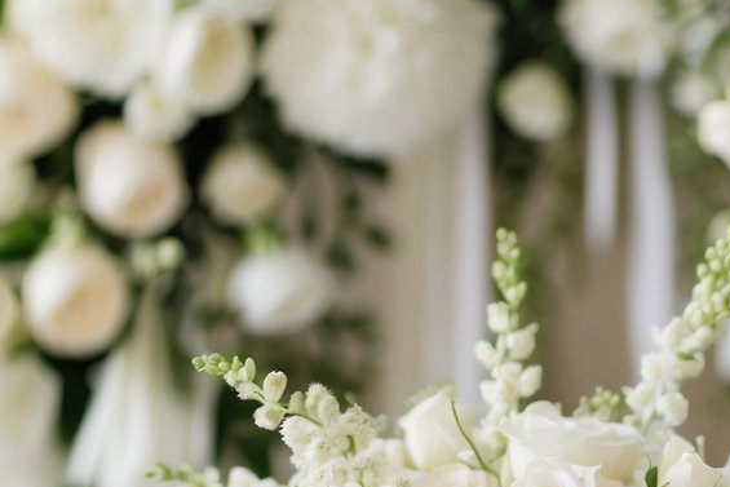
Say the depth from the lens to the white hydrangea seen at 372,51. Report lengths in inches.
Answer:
Roughly 60.1 in
